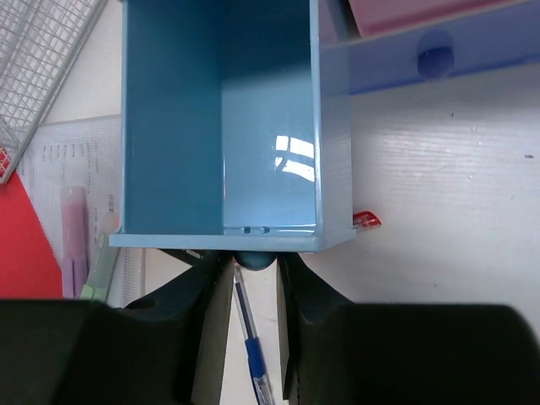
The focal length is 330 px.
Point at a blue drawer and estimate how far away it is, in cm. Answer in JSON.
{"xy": [219, 118], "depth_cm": 17.6}
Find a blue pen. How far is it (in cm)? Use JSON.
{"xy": [253, 337], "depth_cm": 27.1}
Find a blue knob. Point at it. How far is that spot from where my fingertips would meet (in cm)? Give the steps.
Where the fingertips would meet: at (256, 244), depth ≈ 14.9 cm
Blue knob: at (434, 57), depth ≈ 18.2 cm
Ahead = object depth - fingertip depth = 18.2 - 14.9 = 3.3 cm
Right of the fingertips ≈ 9.8 cm
Down from the fingertips ≈ -10.0 cm
Straight-line distance = sqrt(ahead^2 + right^2 + down^2) = sqrt(3.3^2 + 9.8^2 + (-10.0)^2) = 14.4 cm
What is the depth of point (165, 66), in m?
0.136
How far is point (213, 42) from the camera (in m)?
0.165
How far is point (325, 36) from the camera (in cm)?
10.0
